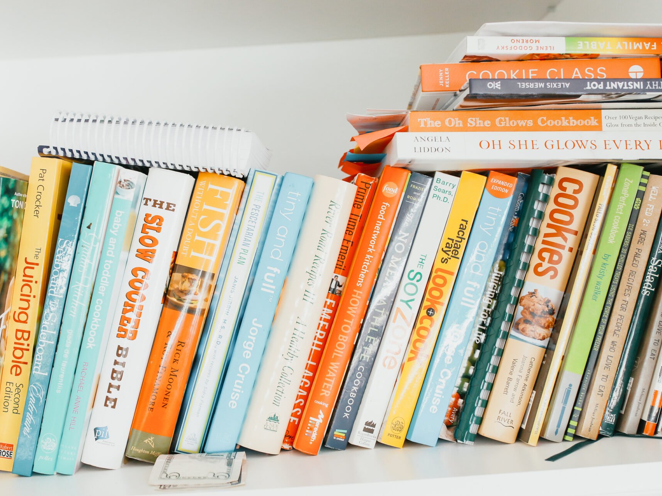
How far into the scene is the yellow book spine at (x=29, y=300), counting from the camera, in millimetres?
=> 443 millimetres.
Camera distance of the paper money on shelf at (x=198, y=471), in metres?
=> 0.425 metres.
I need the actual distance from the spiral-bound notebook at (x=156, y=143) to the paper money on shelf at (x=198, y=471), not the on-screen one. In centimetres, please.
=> 26.1 centimetres.
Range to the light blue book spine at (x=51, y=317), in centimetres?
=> 44.3 centimetres.
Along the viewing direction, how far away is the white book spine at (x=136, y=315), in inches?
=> 17.8 inches.
